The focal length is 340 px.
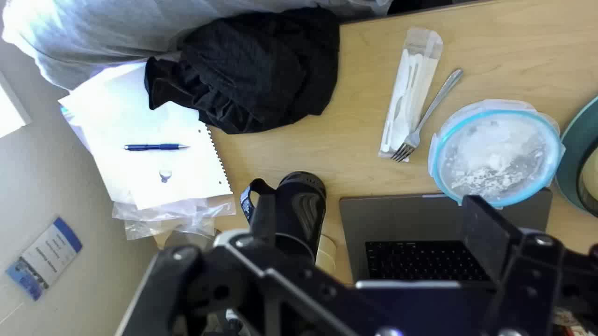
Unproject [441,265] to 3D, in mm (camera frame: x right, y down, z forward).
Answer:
(284, 197, 700)

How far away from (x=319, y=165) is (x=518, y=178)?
1.027ft

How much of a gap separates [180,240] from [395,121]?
53.7 centimetres

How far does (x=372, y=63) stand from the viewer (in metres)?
0.517

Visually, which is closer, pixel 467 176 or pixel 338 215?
pixel 467 176

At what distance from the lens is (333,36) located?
495 mm

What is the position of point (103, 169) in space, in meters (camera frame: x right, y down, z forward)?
(-0.427, -0.001, 0.736)

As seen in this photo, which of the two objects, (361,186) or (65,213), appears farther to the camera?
(65,213)

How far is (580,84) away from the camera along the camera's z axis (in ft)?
1.569

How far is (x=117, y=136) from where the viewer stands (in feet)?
2.231

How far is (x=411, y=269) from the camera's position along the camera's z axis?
723mm

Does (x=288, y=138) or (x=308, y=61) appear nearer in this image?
(x=308, y=61)

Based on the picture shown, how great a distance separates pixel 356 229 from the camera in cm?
69.6

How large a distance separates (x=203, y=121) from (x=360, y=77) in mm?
283

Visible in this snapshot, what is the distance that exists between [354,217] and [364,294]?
0.609 metres

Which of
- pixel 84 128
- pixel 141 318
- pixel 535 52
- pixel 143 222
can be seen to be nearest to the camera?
pixel 141 318

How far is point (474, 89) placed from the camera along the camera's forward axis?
0.509m

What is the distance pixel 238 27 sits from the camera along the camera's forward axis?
481 mm

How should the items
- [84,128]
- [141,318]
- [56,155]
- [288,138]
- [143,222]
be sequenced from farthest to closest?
[56,155]
[143,222]
[84,128]
[288,138]
[141,318]

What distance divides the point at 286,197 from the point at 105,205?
77.1 centimetres

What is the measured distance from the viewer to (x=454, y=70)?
1.639ft

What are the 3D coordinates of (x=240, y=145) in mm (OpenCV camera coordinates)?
(-115, -45, 643)

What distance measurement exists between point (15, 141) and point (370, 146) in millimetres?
846
